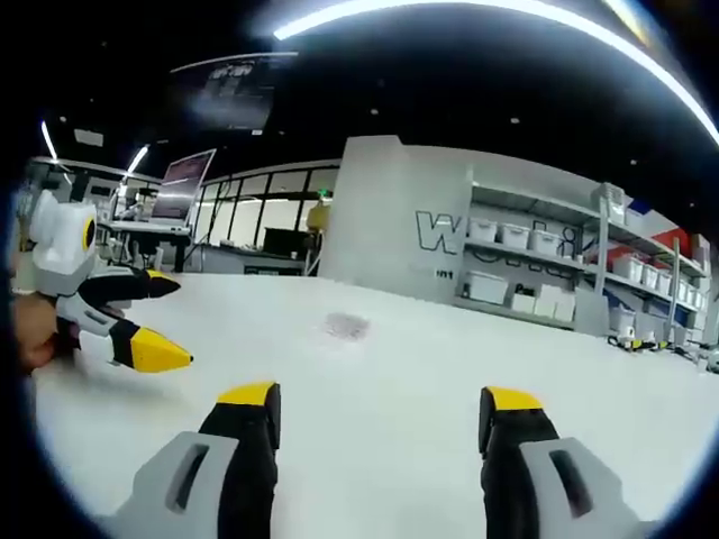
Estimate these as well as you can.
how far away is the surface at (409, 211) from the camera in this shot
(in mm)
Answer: 2785 millimeters
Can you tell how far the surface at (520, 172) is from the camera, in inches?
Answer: 92.7 inches
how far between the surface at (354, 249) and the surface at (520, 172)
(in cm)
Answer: 239.5 centimeters
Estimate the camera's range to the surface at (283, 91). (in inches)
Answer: 19.4 inches
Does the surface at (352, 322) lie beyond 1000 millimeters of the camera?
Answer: No
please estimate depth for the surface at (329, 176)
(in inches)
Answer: 146.9 inches
